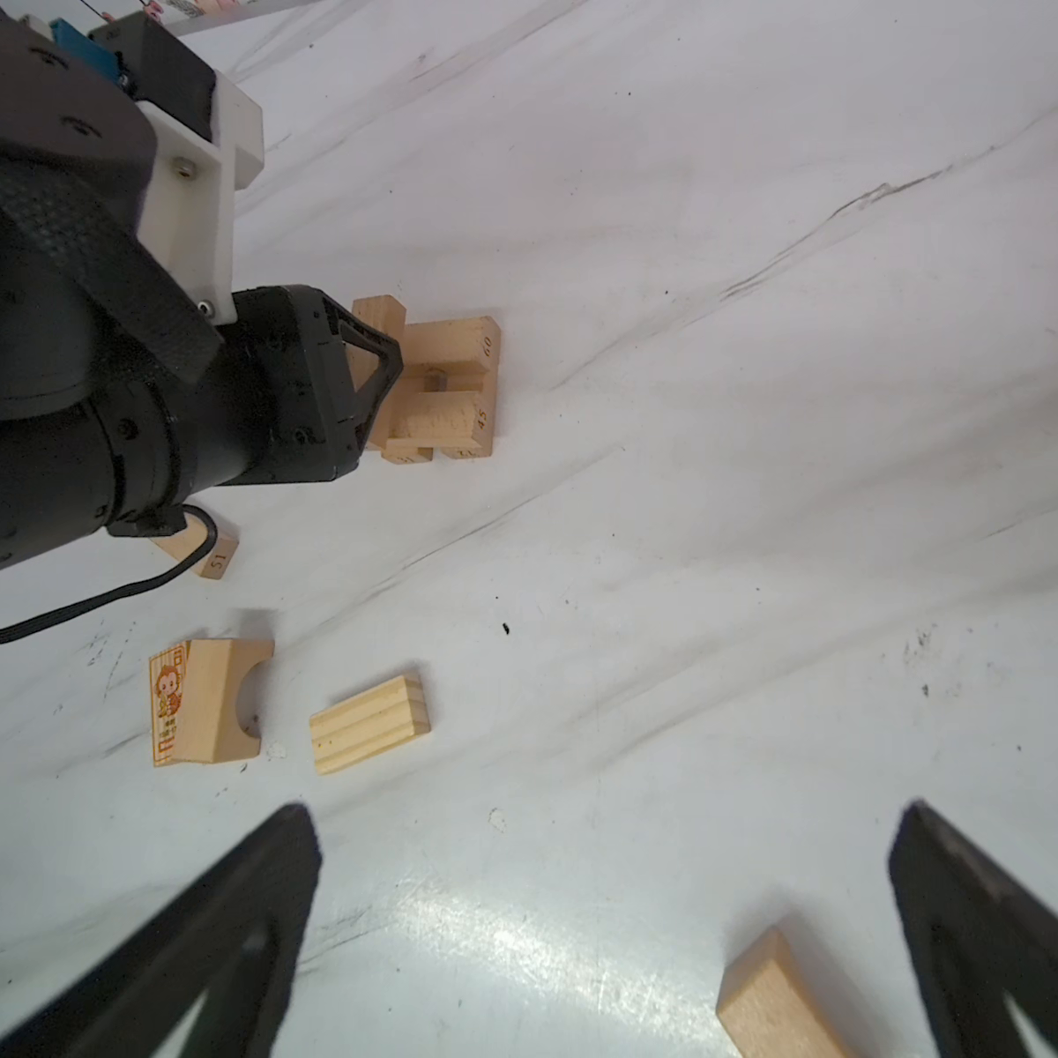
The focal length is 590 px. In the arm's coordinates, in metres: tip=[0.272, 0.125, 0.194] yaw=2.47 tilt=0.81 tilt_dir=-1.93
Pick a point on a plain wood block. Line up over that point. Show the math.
Plain wood block: at (771, 1016)
Spot straight below the gripper: (718, 741)
Gap right in the picture ≈ 0.016 m
Gap up in the picture ≈ -0.082 m
Picture right, in the arm's axes = (cos(yaw), sin(yaw)) = (cos(2.47), sin(2.47)) = (-0.783, 0.622)
Picture up, in the arm's axes = (-sin(yaw), cos(yaw)) = (-0.622, -0.783)
Move = gap right × picture right + gap up × picture up = 0.016 × (-0.783, 0.622) + (-0.082) × (-0.622, -0.783) = (0.038, 0.074) m
New position = tip + move = (0.272, 0.125) + (0.038, 0.074) = (0.310, 0.199) m
Length of the move = √(0.038² + 0.074²) = 0.083 m
Lined up before moving (within 0.02 m)? 0.083 ≥ 0.02, so no
